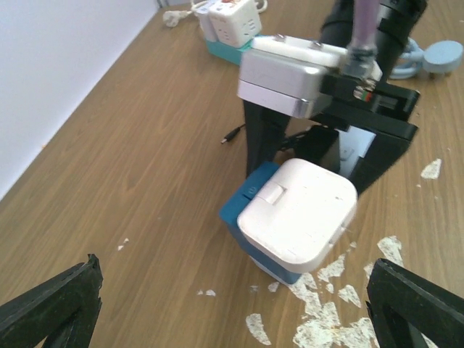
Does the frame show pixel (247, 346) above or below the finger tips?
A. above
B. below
B

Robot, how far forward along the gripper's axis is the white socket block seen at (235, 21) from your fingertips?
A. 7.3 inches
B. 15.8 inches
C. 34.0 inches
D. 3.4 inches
B

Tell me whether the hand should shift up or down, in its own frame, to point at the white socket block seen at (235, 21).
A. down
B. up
B

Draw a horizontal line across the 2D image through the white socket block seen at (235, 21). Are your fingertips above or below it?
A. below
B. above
A

